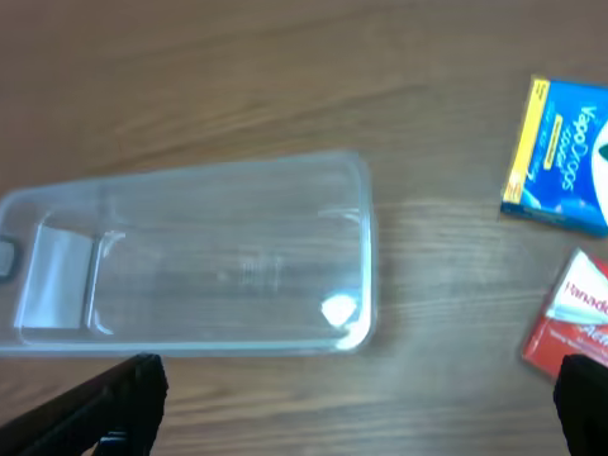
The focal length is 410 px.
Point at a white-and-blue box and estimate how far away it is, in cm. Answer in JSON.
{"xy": [570, 156], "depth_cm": 31.1}
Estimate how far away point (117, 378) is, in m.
0.08
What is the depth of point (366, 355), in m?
0.34
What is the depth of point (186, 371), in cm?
37.0
